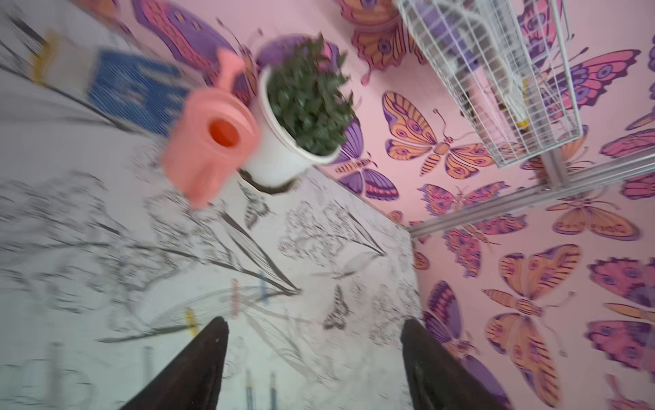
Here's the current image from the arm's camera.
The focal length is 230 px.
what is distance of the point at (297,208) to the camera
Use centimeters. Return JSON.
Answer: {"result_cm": 49.3}
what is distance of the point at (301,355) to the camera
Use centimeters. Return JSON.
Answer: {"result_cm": 37.9}
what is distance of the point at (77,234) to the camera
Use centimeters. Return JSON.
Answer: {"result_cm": 25.2}
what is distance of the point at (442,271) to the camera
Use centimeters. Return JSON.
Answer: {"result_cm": 74.1}
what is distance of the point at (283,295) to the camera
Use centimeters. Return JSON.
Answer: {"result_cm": 39.6}
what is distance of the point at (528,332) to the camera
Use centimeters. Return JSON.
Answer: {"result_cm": 54.2}
